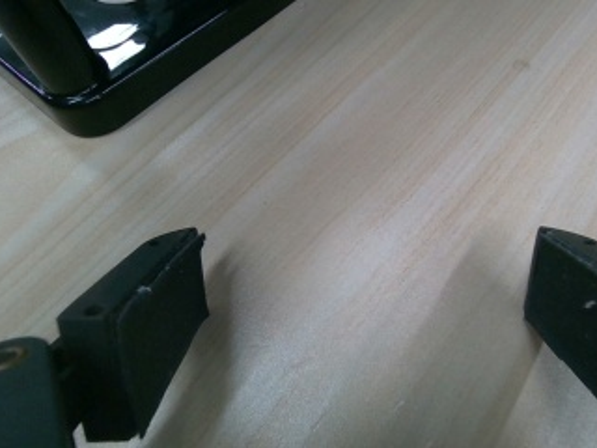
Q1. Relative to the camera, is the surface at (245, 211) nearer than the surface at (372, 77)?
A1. Yep.

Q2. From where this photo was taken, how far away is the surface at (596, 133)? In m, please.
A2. 0.124

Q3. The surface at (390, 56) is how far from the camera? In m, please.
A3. 0.143

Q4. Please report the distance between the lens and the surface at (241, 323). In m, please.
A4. 0.101

